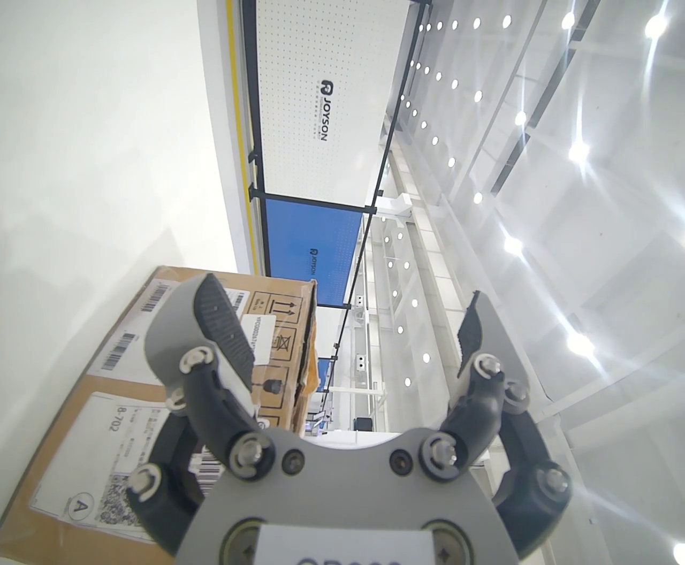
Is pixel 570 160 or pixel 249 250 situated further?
pixel 570 160

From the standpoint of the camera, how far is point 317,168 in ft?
7.108

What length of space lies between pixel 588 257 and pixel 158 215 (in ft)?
17.205

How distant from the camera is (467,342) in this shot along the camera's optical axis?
0.103 meters

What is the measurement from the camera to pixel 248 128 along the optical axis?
6.601 feet

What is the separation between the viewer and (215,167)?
35.1cm

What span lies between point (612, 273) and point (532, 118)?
311.7 centimetres

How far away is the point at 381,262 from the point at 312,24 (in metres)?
6.857

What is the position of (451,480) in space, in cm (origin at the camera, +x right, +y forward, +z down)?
(2.4, 5.8, 4.7)

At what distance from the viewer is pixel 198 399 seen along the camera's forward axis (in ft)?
0.234

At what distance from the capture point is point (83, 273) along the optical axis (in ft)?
0.573

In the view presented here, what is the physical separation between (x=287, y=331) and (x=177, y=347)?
13.5cm

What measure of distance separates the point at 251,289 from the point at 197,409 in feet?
0.606

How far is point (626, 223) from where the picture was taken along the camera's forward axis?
10.875ft

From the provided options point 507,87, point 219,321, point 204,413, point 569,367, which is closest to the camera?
point 204,413

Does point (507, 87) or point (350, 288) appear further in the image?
point (507, 87)

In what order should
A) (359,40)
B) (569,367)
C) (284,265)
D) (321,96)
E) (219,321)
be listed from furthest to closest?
1. (569,367)
2. (284,265)
3. (321,96)
4. (359,40)
5. (219,321)

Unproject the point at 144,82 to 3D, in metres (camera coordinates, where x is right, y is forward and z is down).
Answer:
(-0.176, 0.203, -0.171)

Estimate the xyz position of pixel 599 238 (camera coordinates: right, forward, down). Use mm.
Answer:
(3759, 3636, -656)

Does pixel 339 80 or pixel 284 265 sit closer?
pixel 339 80

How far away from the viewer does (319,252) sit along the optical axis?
2783 millimetres

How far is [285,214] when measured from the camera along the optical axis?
2479mm

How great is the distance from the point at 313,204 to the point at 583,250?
13.984ft
